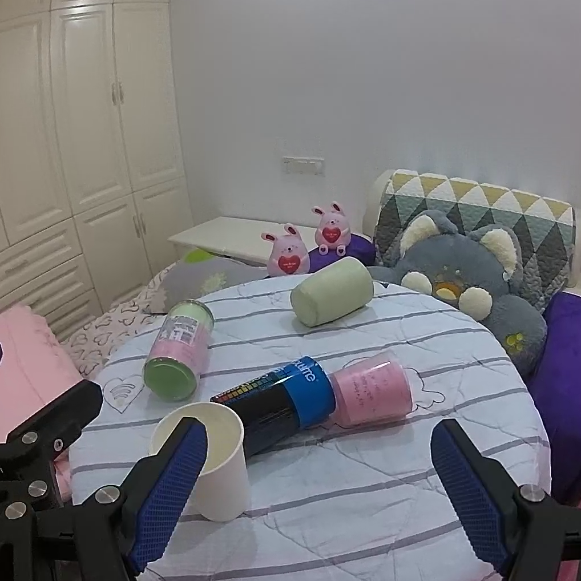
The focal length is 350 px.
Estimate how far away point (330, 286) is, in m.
0.471
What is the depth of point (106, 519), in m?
0.063
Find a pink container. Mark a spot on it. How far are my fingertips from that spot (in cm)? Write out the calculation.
Where the fingertips would meet: at (321, 429), depth ≈ 12.9 cm
Pink container: at (372, 388), depth ≈ 31.4 cm
Ahead = object depth - fingertip depth = 31.4 - 12.9 = 18.5 cm
Right of the fingertips ≈ 4.9 cm
Down from the fingertips ≈ 1.4 cm
Distance = sqrt(ahead^2 + right^2 + down^2) = sqrt(18.5^2 + 4.9^2 + 1.4^2) = 19.2 cm
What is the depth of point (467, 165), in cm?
103.7
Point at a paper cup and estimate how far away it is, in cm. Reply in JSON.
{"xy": [220, 496], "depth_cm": 23.0}
